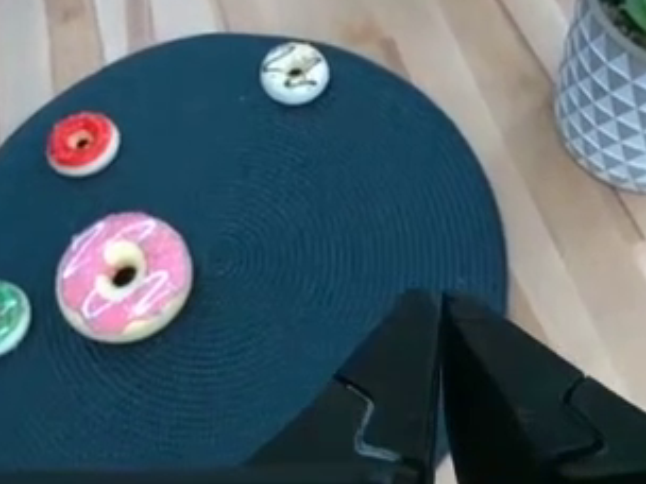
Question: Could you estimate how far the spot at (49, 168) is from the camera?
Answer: Somewhere near 20.0 inches.

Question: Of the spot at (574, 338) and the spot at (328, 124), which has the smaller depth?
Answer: The spot at (574, 338) is in front.

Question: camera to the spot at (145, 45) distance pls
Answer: 21.8 inches or so.

